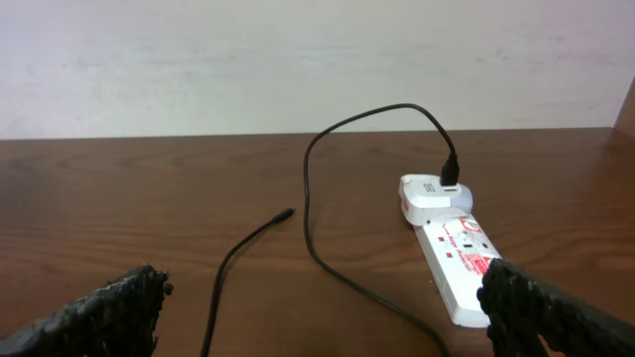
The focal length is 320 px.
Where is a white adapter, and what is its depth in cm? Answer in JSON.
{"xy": [459, 252], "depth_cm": 30.6}
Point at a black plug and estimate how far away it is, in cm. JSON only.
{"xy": [450, 167], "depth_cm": 33.5}
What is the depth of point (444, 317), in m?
0.273
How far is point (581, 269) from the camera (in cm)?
31.3
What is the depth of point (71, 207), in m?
0.436
